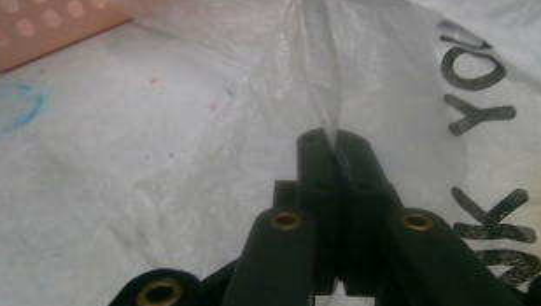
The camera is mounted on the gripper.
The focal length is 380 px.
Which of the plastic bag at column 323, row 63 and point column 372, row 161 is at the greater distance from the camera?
The plastic bag at column 323, row 63
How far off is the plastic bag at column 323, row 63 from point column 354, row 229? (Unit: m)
~0.099m
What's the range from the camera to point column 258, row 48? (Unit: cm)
~23.2cm
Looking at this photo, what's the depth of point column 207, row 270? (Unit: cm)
~14.8cm
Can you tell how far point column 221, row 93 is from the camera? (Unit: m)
~0.214m
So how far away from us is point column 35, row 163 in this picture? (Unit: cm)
~19.2cm
